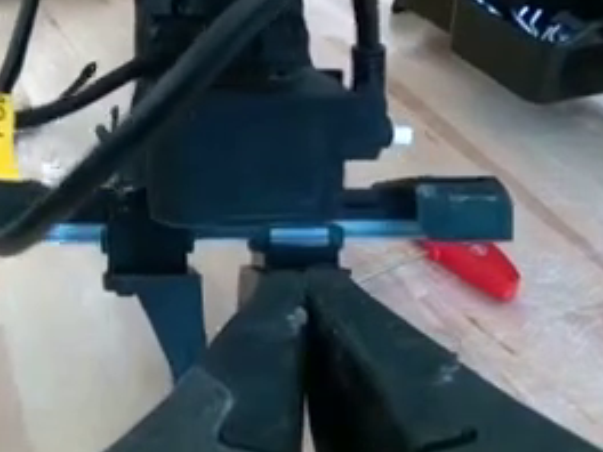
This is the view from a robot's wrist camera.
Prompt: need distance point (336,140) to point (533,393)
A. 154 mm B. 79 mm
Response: A

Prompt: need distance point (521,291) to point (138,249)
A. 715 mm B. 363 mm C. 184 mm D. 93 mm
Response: C

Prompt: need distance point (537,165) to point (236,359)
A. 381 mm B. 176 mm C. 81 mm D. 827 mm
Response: A

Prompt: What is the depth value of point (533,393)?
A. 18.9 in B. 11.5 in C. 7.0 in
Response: B

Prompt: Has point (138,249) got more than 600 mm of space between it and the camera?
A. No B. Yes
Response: A

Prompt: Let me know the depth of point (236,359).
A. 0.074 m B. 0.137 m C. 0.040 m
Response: A

